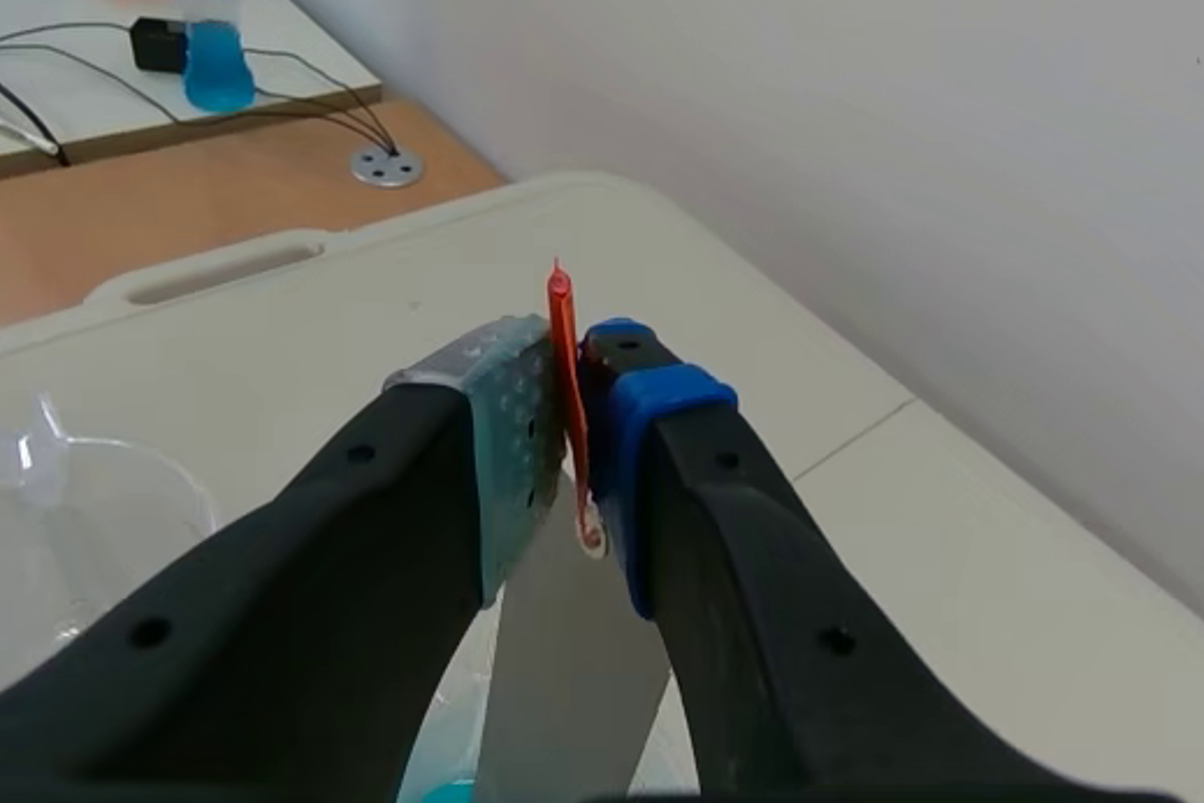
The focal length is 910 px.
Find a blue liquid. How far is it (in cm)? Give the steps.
Location: (219, 82)
Edge pixels: (219, 24), (219, 112)
Span in the image = 112 - 24 = 88 px
Actual span: about 8.9 cm
Distance = focal length * actual span / span in the image = 910 * 8.9 / 88 = 92.0 cm
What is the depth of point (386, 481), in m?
0.084
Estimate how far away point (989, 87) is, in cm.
55.7
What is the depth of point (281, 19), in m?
1.121
